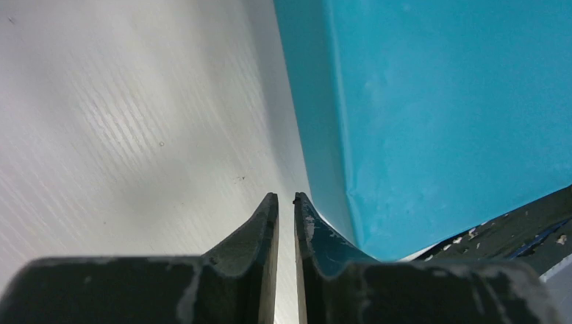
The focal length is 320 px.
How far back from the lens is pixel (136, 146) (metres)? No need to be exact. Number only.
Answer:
0.18
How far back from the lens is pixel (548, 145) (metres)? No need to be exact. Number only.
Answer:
0.20
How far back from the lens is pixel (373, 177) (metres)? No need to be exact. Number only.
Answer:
0.16
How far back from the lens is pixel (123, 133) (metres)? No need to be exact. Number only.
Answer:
0.18
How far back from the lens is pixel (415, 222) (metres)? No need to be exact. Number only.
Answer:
0.18
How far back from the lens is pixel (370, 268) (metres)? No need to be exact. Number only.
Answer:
0.03
